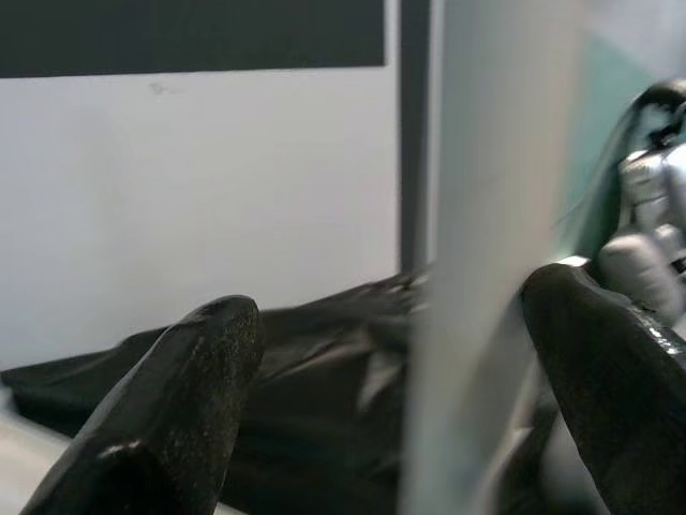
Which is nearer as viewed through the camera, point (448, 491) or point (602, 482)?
point (602, 482)

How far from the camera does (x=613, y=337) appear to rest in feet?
0.231

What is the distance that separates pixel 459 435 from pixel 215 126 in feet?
1.549

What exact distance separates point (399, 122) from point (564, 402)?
627mm

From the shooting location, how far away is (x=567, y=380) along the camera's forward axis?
0.080 meters

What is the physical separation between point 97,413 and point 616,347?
0.258 feet

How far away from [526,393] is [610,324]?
3.8 cm

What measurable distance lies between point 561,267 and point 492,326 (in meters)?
0.020

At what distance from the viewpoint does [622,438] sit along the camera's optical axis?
0.066 meters

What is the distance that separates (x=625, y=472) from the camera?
0.214 ft

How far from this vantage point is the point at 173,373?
0.064 metres

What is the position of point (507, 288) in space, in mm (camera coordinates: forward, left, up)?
(97, -35, -7)

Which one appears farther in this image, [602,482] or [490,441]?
[490,441]

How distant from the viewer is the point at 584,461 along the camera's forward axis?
74 mm

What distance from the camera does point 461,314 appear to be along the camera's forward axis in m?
0.099

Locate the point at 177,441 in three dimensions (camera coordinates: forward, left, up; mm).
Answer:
(62, 25, -27)

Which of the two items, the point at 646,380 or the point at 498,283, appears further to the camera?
the point at 498,283

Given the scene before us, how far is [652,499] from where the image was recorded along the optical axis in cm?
6.3

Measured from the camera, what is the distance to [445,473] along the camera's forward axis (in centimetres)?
10.5

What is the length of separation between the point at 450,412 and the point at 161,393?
6.7cm

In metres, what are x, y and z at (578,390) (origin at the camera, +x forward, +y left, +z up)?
(0.077, -0.040, -0.024)
